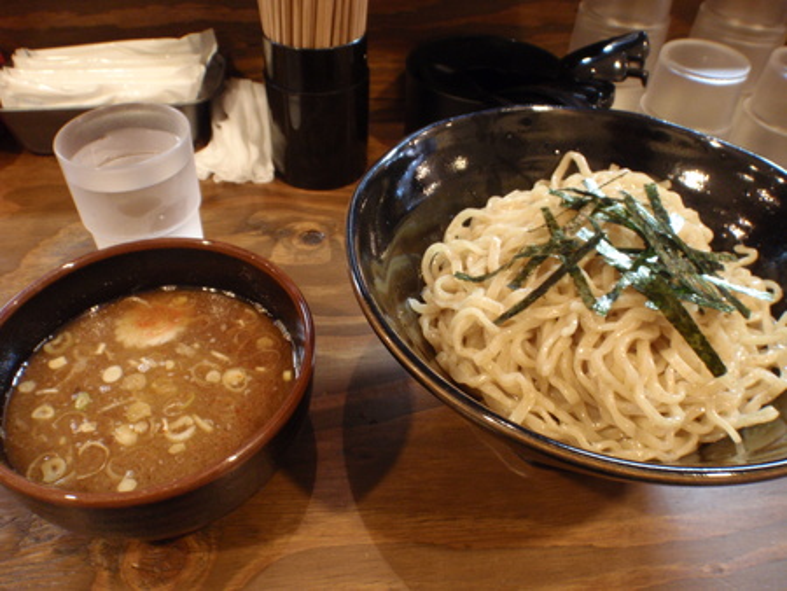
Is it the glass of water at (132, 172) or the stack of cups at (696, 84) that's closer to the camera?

The glass of water.

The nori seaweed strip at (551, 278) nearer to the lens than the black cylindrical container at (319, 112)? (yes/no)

Yes.

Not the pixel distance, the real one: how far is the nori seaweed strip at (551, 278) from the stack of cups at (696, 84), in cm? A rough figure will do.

28 cm.

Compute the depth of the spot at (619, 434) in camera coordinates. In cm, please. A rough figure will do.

38 cm.

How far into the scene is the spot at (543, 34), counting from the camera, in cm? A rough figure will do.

65 cm.

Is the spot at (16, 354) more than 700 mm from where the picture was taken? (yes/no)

No.

